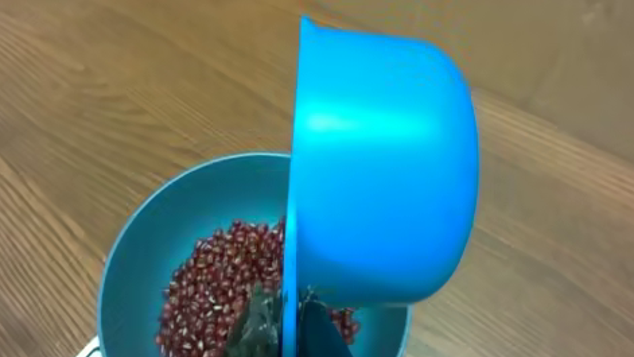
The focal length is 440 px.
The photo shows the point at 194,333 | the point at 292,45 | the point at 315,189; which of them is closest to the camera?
the point at 315,189

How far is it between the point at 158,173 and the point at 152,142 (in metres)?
0.037

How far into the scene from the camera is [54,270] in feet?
1.099

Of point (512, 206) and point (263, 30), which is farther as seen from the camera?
point (263, 30)

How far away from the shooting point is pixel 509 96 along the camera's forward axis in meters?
0.464

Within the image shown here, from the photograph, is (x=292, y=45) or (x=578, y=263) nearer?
(x=578, y=263)

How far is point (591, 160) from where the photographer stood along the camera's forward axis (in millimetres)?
428

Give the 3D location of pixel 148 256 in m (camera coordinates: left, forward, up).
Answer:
(0.106, 0.272, -0.049)

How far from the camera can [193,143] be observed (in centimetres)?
40.9

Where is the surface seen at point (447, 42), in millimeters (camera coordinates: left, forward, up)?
(-139, 467, 146)

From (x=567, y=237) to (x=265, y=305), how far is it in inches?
14.59

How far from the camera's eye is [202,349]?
10.29 inches

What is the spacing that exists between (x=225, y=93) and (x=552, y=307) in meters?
0.347

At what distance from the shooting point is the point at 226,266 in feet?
0.954

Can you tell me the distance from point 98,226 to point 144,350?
145 mm

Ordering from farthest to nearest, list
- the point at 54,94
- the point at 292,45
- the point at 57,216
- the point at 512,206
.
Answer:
the point at 292,45
the point at 54,94
the point at 512,206
the point at 57,216

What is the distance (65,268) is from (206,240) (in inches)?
5.02

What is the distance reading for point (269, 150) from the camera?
0.411 meters

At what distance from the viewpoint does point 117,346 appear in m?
0.227

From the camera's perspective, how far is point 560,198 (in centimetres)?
40.3

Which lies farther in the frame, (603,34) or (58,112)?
(58,112)

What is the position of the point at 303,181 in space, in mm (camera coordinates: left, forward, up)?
(3, 86, 0)

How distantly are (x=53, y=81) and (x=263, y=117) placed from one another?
0.229m
